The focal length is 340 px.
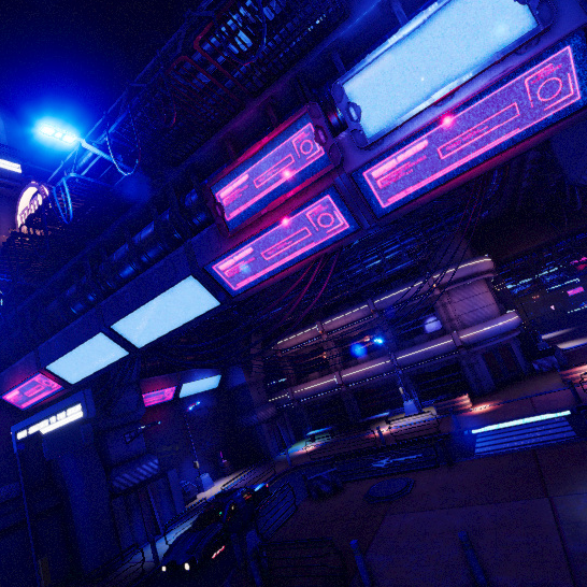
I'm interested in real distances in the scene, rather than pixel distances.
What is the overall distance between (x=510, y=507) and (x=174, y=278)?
1192 centimetres

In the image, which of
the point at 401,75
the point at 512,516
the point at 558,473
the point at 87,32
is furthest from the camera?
the point at 87,32

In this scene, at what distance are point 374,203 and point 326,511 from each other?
12.3m

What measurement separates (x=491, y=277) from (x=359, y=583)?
2569cm

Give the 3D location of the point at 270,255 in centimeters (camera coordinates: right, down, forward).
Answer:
(-65, -106, 973)

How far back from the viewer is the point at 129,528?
1689cm

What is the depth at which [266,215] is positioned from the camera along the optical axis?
9072mm

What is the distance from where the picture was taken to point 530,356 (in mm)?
29694

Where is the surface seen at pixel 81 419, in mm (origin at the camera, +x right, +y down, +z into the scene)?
(-6659, 3975, 10676)

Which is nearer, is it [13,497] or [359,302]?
[13,497]

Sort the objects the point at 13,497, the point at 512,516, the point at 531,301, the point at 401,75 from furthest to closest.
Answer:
the point at 531,301, the point at 13,497, the point at 512,516, the point at 401,75

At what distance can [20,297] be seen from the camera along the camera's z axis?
1492 cm

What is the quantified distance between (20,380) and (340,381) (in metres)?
21.2

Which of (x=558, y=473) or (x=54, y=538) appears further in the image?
(x=54, y=538)

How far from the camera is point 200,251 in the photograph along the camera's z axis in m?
10.2

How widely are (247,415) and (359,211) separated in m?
24.8

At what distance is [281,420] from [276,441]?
2.00m

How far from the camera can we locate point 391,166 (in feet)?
25.7

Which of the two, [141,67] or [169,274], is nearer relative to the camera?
[169,274]

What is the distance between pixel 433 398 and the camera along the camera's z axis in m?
26.1

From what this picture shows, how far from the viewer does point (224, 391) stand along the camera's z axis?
31.3 metres

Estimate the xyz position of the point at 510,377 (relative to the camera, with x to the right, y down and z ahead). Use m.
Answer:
(15.74, 6.17, 24.83)

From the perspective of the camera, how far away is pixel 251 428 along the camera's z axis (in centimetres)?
2886
